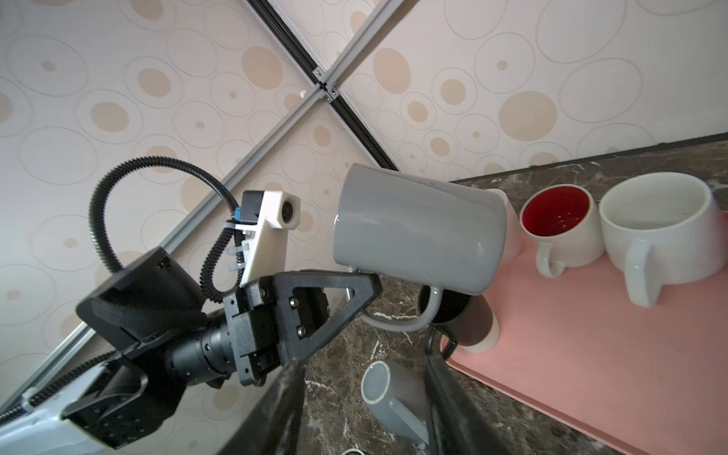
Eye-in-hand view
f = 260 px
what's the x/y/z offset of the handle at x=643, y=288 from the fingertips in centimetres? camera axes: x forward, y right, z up (16.5, 28.6, -1.0)
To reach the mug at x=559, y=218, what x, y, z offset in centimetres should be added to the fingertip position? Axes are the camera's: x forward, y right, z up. (28.4, 29.2, 5.9)
